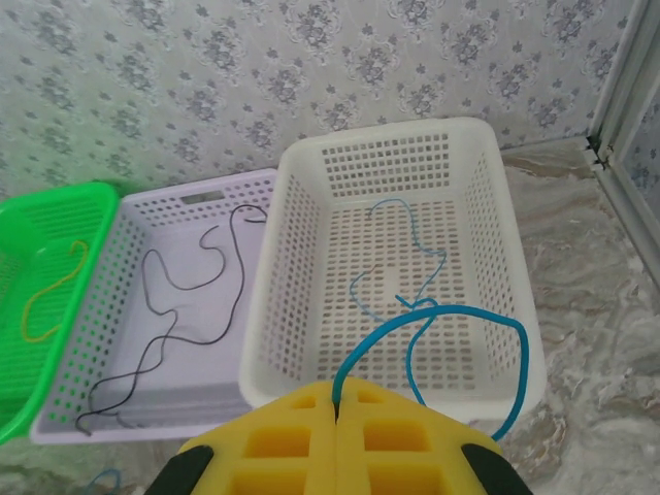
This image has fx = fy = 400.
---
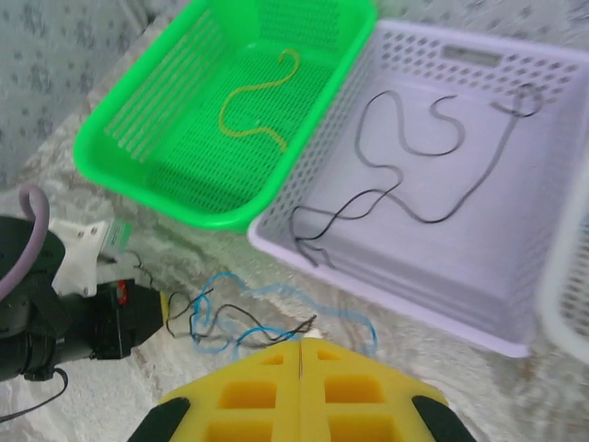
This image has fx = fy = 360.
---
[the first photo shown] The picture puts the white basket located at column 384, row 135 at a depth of fifty-one centimetres.
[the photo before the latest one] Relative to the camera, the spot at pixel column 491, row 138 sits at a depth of forty-six centimetres.
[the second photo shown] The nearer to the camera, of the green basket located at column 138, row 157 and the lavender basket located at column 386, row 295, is the lavender basket.
